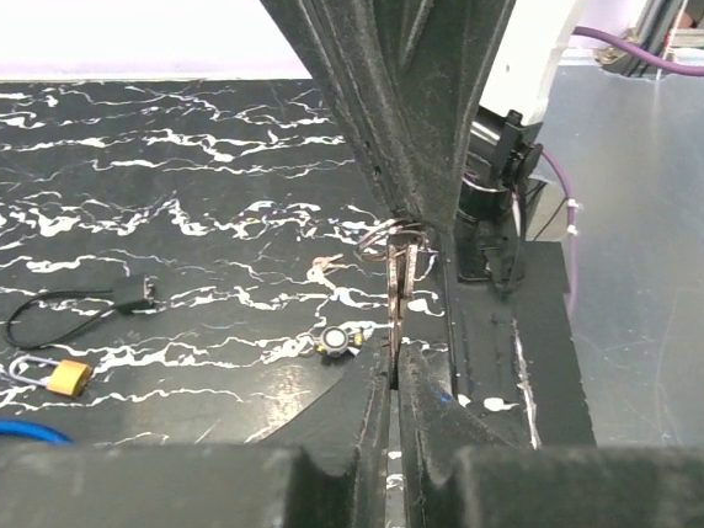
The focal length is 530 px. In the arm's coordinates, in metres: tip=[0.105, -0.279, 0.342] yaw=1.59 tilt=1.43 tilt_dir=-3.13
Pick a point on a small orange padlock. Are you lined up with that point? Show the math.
Small orange padlock: pixel (72, 378)
Where the gripper would land, going straight down: (377, 525)
Error right in the image ~ -0.275 m
Error up in the image ~ 0.117 m
Image right, in the arm's axes = (cos(yaw), sin(yaw)) = (cos(1.59), sin(1.59)) = (-0.019, 1.000)
Image up, in the arm's axes = (-sin(yaw), cos(yaw)) = (-1.000, -0.019)
Move = error right * image right + error up * image up = -0.275 * (-0.019, 1.000) + 0.117 * (-1.000, -0.019) = (-0.112, -0.277) m
Goal = tip + move = (0.105, -0.279) + (-0.112, -0.277) = (-0.007, -0.556) m
Length of the move = sqrt((-0.112)**2 + (-0.277)**2) = 0.299 m
Lined up (within 0.02 m)? 0.299 >= 0.02, so no
